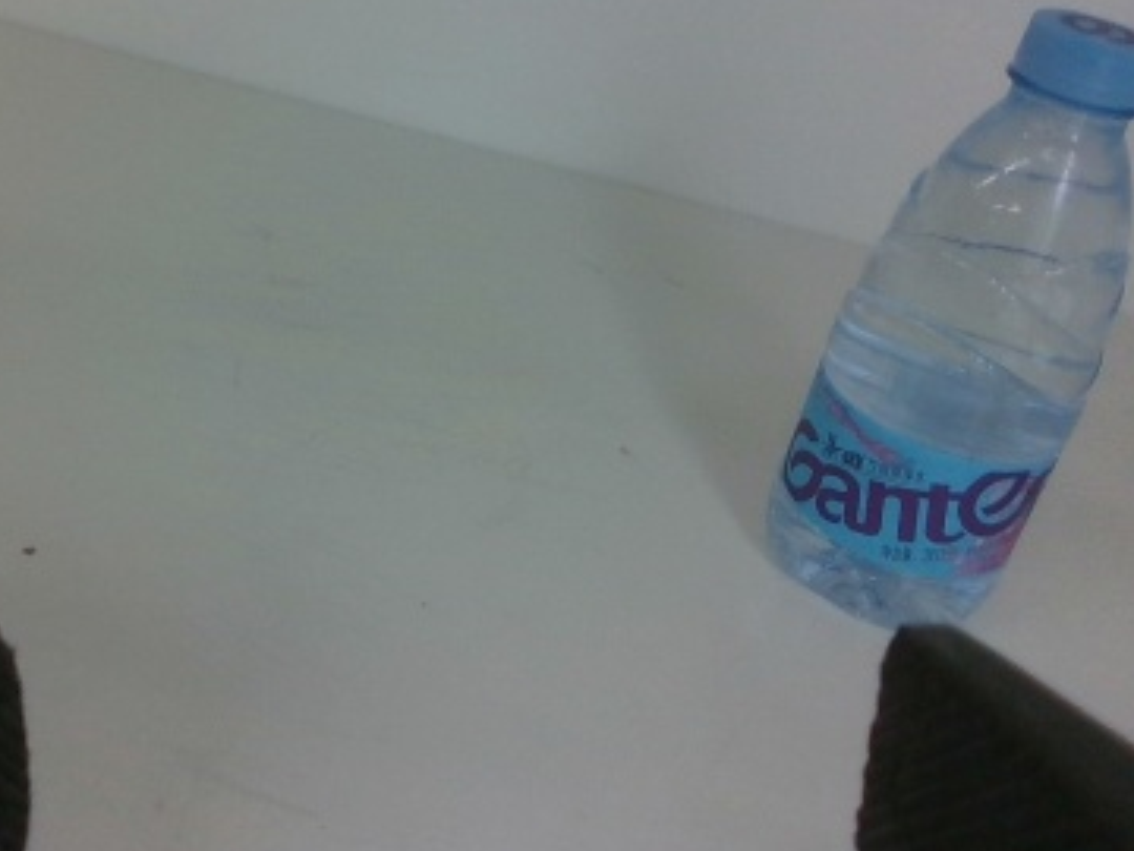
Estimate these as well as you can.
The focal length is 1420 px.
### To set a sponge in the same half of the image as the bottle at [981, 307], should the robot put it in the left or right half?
right

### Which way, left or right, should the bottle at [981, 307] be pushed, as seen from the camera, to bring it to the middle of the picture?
left

